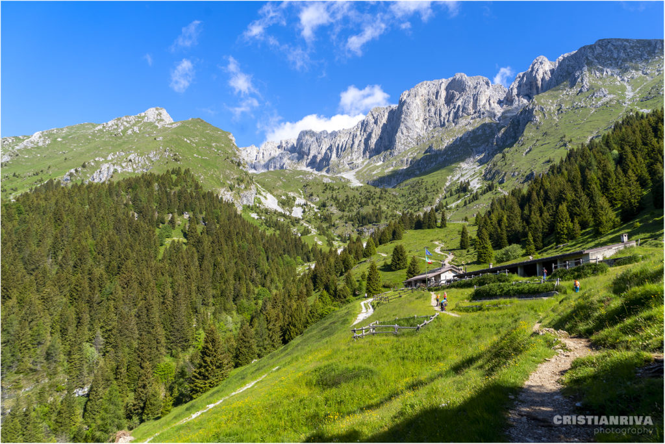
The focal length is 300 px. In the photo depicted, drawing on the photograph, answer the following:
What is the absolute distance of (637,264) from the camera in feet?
51.4

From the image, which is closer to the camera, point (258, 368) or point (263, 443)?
point (263, 443)

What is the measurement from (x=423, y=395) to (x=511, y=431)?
4.56 meters

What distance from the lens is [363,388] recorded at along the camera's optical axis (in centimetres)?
1728

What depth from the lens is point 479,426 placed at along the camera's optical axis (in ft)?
25.5

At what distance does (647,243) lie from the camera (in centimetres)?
4312

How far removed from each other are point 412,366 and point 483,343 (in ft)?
15.3

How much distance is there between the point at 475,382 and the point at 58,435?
88278 millimetres

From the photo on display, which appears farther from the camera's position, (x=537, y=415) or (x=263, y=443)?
(x=263, y=443)

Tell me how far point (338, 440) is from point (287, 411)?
7247mm

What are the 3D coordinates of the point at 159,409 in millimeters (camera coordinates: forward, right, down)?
(63500, -36977, 40030)

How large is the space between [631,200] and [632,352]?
80.2 m

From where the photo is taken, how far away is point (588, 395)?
312 inches

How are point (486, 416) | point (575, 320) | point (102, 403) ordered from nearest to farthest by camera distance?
point (486, 416)
point (575, 320)
point (102, 403)

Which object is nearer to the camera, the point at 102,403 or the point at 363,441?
the point at 363,441

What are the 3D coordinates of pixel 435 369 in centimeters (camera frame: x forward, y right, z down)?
(1700, 589, 841)

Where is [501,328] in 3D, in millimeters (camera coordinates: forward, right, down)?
(20672, 11767, 7430)

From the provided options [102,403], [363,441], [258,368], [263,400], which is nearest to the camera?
[363,441]

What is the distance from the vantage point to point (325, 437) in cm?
1209

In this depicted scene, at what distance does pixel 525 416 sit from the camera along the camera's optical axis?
8.17 m

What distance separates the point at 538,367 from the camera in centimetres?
1095

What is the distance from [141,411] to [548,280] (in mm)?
83927

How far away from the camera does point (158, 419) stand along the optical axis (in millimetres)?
59625
